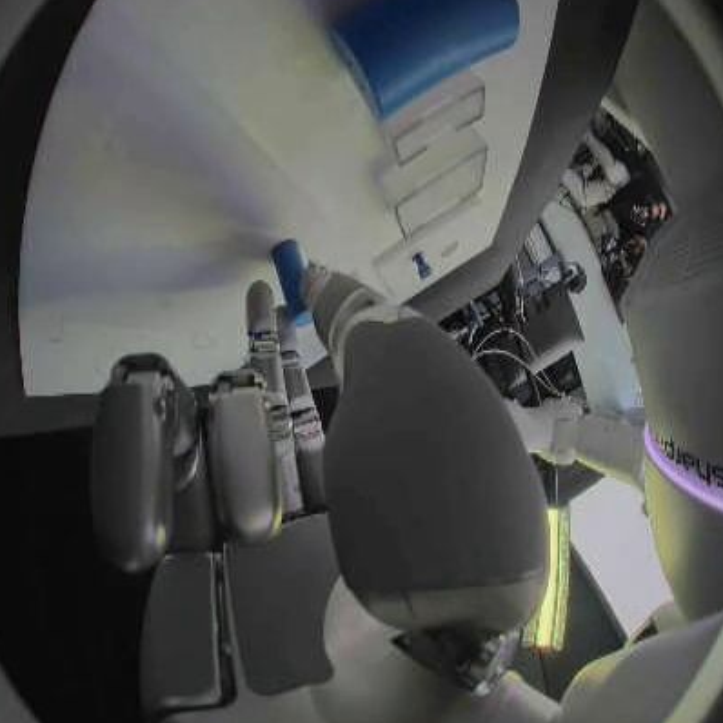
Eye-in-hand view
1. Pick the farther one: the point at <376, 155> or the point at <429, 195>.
point at <429, 195>
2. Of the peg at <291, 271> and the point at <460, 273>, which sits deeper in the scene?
point at <460, 273>
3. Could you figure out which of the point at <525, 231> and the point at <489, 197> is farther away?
point at <525, 231>
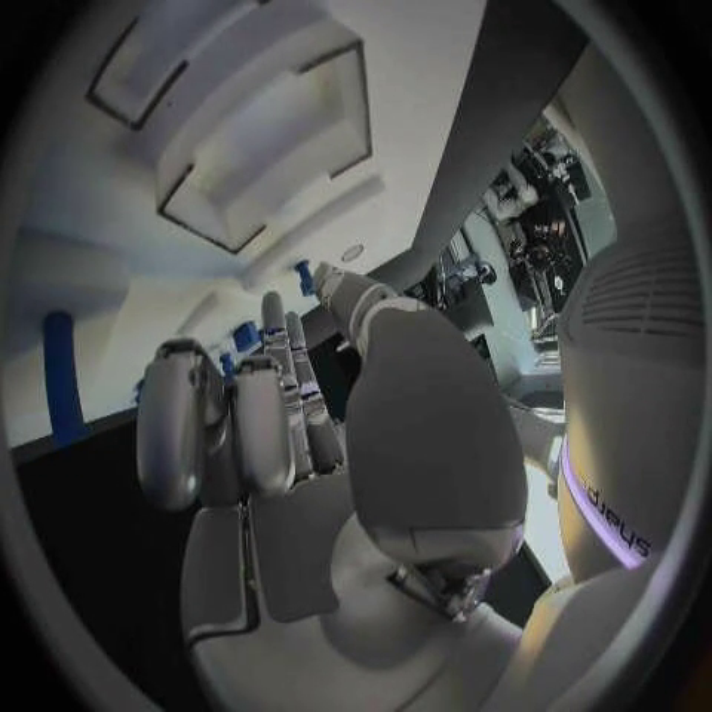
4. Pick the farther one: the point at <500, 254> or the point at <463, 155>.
point at <500, 254>
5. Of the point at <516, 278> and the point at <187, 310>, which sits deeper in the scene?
point at <516, 278>
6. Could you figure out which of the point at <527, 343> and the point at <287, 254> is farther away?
point at <527, 343>
